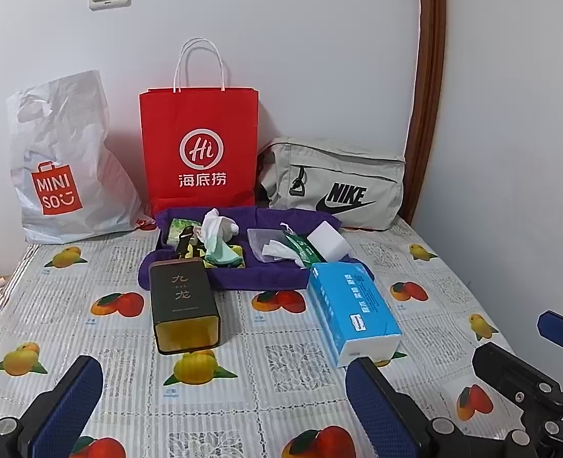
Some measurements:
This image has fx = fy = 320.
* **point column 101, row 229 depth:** 21.1 in
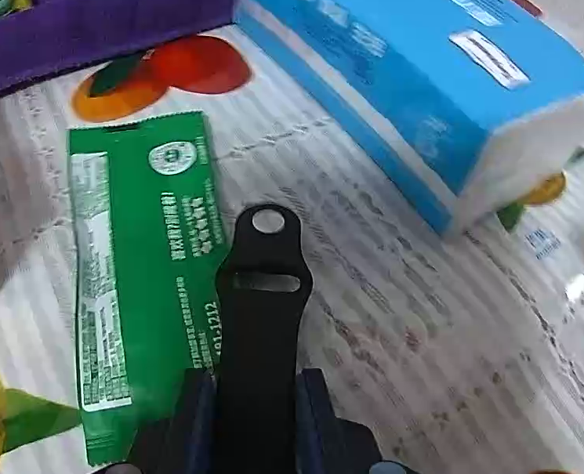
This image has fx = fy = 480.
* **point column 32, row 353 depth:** 5.0 in
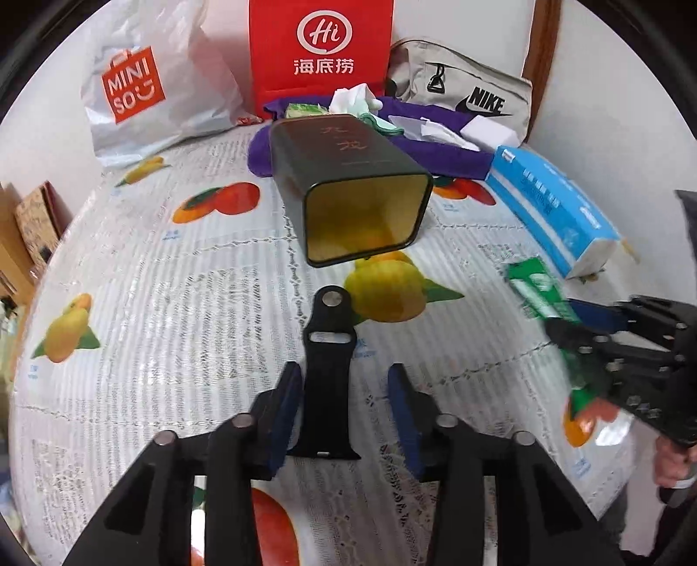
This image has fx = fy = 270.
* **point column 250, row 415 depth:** 3.1 in
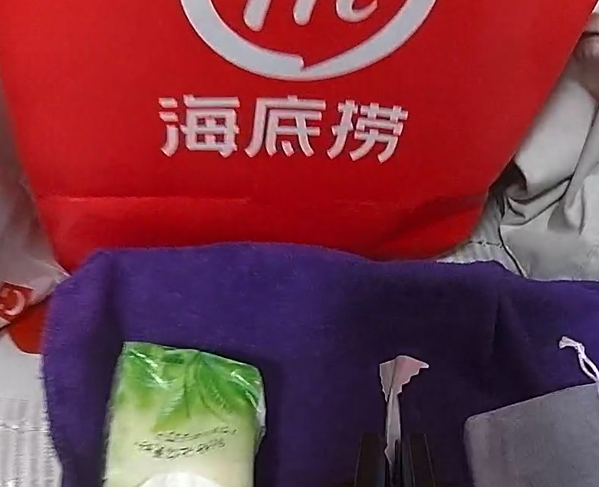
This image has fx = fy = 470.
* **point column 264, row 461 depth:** 6.9 in
